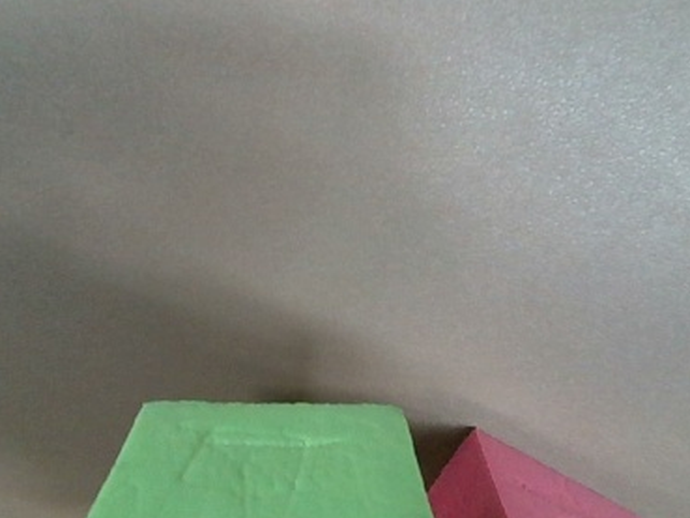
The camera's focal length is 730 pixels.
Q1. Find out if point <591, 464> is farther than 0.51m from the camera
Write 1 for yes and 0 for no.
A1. 0

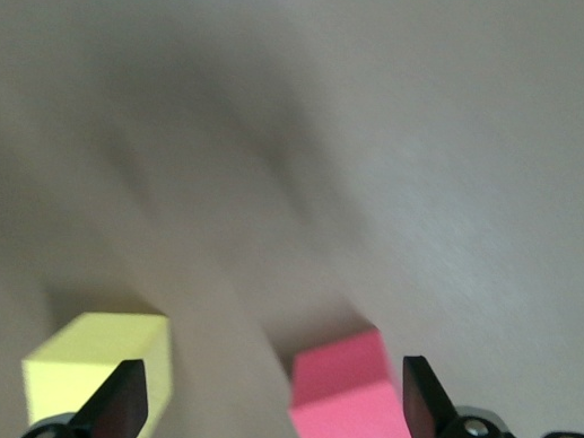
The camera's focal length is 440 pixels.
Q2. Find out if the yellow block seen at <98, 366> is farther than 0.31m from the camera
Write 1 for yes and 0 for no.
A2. 0

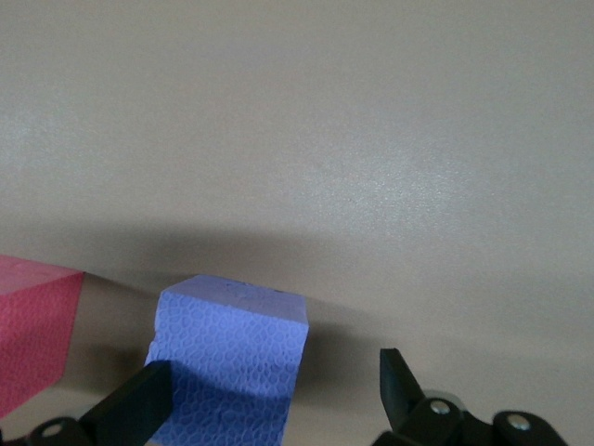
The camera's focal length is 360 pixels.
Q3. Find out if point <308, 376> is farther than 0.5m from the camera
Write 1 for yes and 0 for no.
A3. 0

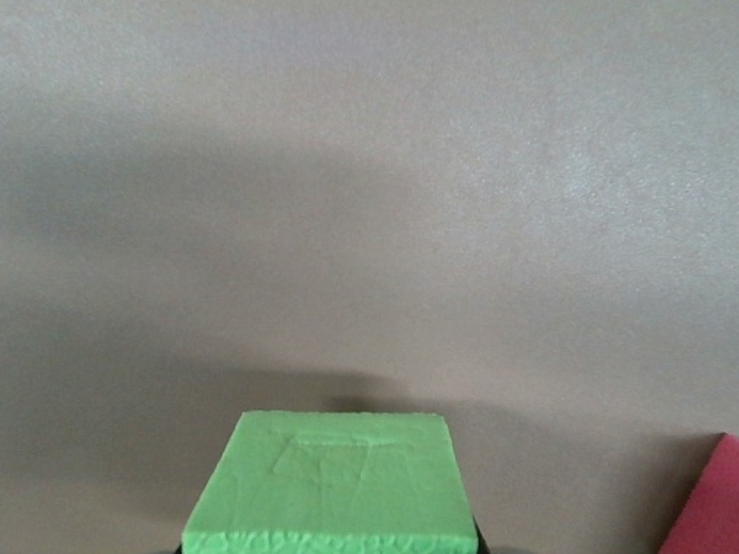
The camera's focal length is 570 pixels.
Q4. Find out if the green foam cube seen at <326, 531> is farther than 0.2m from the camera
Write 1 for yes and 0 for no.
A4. 0

